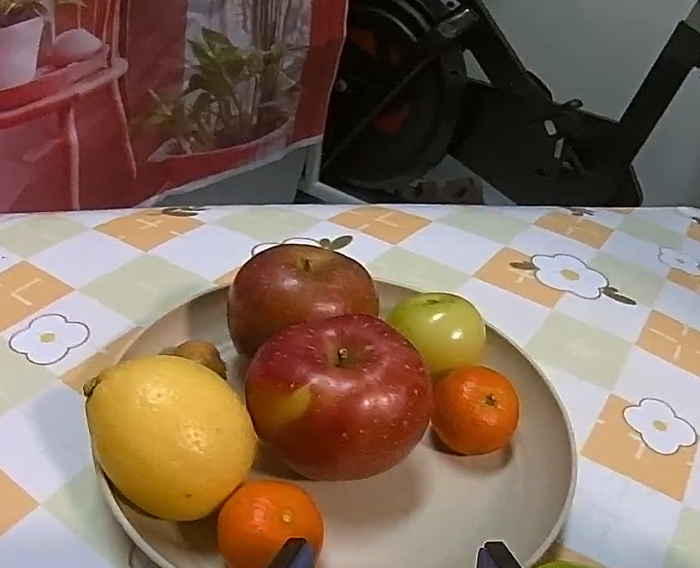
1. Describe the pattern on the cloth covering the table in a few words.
checkered squares with white flowers
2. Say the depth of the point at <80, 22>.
78.9 centimeters
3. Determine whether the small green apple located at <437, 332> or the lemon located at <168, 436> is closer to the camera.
the lemon
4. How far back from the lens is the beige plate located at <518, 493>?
25.1 centimeters
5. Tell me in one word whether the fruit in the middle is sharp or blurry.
sharp
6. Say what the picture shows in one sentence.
A plate of fruit, including red apples, a lemon and small orange citrus fruits, sits on a patterned tablecloth with dark equipment and a red printed fabric behind it.
